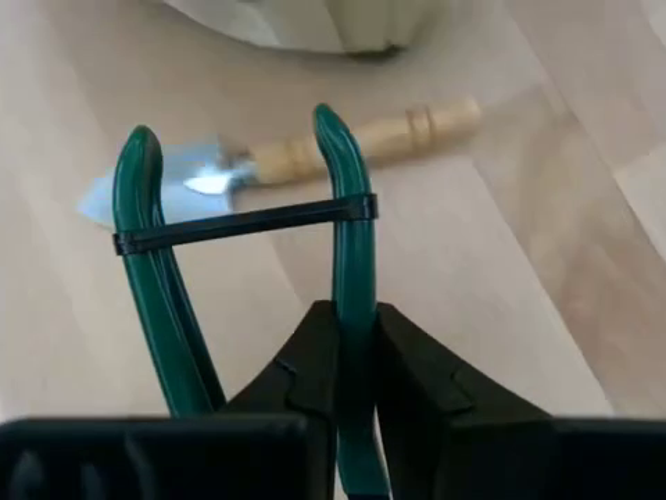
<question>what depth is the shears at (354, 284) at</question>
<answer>9.4cm</answer>
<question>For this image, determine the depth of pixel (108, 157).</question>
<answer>19.9cm</answer>
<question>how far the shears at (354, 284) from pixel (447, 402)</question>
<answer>3.6cm</answer>
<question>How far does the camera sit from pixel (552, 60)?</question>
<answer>19.4cm</answer>
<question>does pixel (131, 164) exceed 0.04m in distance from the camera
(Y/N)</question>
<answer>Y</answer>
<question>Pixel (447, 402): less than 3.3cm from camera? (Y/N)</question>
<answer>N</answer>
